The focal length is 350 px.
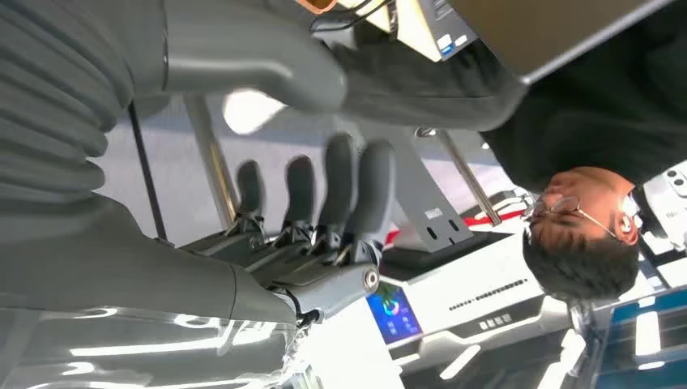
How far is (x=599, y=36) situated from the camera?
0.529 feet
